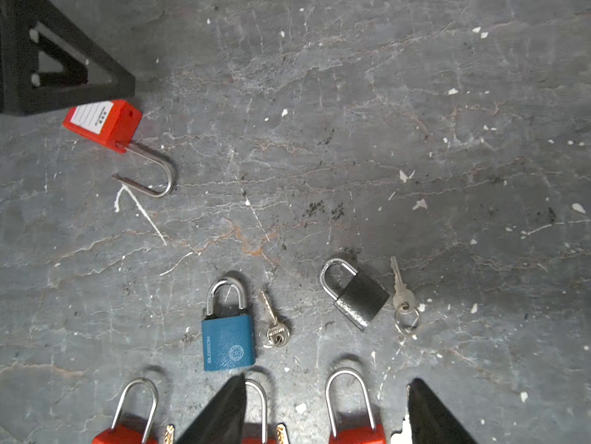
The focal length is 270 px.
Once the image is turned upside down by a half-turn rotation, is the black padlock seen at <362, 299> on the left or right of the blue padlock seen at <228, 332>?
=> left
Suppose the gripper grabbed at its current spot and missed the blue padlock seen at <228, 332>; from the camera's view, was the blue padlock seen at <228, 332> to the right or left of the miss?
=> left
